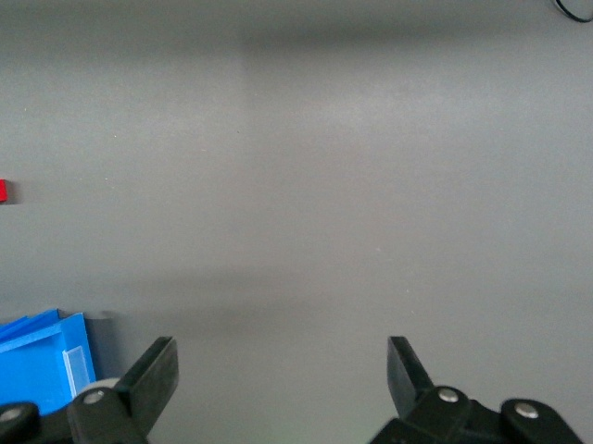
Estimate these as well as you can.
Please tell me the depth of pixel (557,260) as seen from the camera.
22.3 inches.
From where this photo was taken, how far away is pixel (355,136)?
21.6 inches.
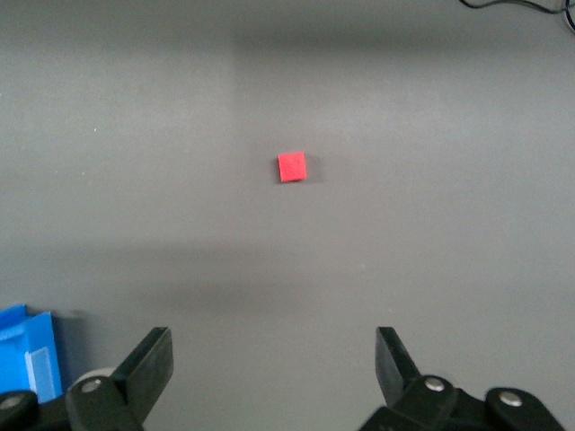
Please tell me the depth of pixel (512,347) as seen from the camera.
21.6 inches.
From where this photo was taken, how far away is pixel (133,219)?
21.2 inches.
